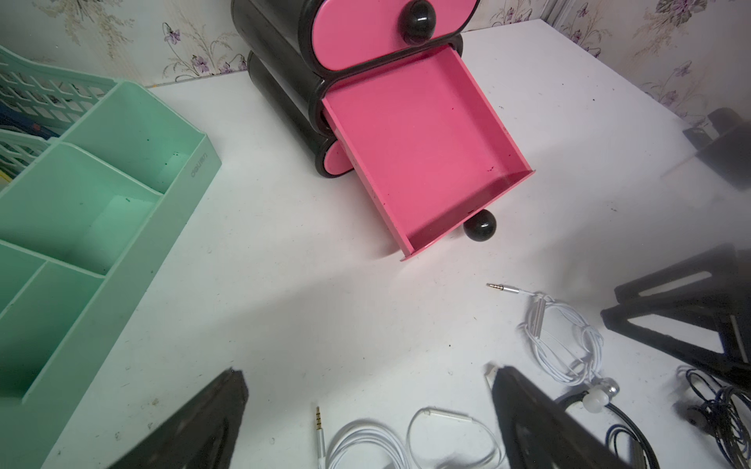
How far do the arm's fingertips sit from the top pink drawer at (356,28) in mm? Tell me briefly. 221 millimetres, roughly.
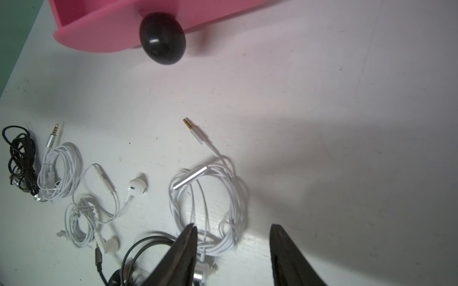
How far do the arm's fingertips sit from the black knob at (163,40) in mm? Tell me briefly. 124 millimetres, roughly.
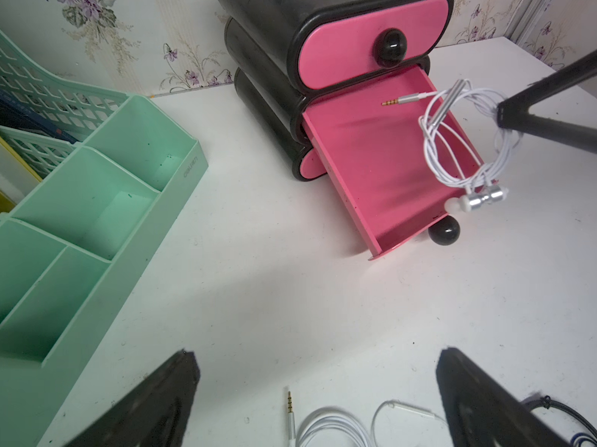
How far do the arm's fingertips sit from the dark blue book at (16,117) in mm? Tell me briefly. 409 millimetres, roughly.
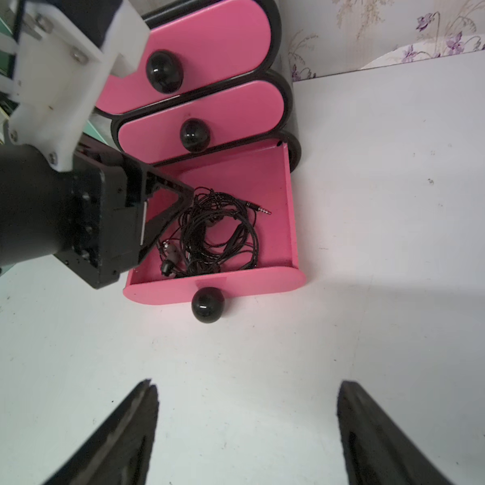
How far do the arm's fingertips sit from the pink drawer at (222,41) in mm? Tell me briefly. 239 millimetres, roughly.
